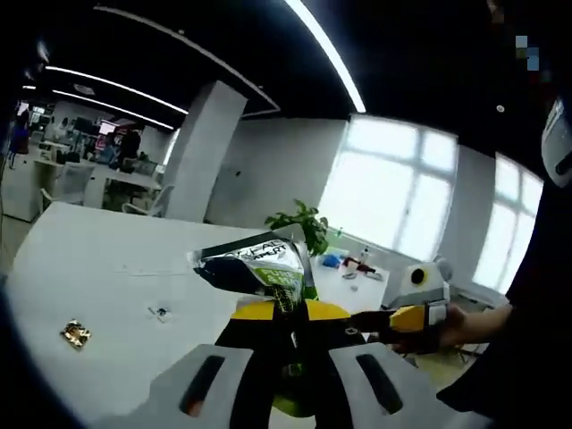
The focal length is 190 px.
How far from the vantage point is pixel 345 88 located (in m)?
1.833

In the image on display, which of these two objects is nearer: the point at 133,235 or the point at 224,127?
the point at 133,235

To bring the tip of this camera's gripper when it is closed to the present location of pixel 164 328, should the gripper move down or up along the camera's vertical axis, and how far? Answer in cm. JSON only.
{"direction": "down", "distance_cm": 19.8}

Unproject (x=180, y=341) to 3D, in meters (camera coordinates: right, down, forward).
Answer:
(-0.225, 0.265, 0.274)

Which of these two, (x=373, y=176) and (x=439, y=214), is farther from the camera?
(x=373, y=176)

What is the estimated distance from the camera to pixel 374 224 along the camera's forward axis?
2.244 m

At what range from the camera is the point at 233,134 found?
151.41 inches

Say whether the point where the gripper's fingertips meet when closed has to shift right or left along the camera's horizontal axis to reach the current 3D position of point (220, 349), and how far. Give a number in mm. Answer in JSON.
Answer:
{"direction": "left", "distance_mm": 25}

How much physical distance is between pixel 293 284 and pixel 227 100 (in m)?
3.330

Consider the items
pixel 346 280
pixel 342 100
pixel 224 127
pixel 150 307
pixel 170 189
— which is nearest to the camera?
pixel 150 307

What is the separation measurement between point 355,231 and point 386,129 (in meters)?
1.558

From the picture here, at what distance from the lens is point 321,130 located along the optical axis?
280.5 centimetres

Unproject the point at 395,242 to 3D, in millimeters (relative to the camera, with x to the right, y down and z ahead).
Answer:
(1314, 362, 2063)

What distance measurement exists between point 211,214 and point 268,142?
188.3 cm

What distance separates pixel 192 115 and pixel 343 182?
267.0 centimetres

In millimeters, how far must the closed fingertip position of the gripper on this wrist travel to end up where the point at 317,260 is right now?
1234

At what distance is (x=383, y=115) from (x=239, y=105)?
237.1 centimetres

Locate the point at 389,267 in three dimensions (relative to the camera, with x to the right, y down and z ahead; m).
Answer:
(1.213, 0.660, 2.003)

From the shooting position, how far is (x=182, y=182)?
8.527ft

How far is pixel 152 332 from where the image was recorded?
253 millimetres

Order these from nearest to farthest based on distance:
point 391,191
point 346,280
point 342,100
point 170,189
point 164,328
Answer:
point 164,328 → point 346,280 → point 170,189 → point 391,191 → point 342,100

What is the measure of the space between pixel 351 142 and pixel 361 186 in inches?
27.36

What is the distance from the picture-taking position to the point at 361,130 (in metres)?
2.470

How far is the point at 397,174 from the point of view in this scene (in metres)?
2.146

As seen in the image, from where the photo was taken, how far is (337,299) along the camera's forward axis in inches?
29.54

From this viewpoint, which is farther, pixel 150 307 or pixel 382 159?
pixel 382 159

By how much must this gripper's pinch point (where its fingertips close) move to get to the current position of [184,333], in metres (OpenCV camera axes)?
(-0.226, 0.211, 0.177)
